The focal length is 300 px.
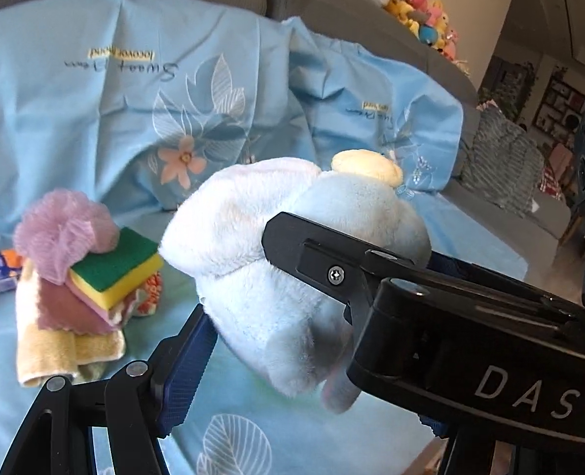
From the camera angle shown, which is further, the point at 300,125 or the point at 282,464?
the point at 300,125

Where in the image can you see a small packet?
(3, 273)

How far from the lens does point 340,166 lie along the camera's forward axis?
0.117 metres

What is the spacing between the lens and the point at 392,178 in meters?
0.115

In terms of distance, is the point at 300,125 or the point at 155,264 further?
the point at 300,125

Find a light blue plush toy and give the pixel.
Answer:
[266, 308]

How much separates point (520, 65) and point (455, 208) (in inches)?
158.29

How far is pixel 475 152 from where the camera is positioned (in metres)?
1.164

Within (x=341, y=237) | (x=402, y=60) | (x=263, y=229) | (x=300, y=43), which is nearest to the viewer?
(x=341, y=237)

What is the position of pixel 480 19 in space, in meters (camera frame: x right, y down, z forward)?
(1.143, -1.332, 1.237)

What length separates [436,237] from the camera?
63.2 cm

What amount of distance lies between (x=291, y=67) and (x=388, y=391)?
60.2cm

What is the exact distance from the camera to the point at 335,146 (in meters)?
0.646

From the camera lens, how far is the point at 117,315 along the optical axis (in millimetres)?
259

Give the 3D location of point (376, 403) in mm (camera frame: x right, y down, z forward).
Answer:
(90, 182, 288)

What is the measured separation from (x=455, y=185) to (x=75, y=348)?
1.297 metres

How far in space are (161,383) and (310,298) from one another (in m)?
0.053

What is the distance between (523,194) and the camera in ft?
3.581

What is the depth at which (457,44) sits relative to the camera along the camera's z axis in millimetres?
1227
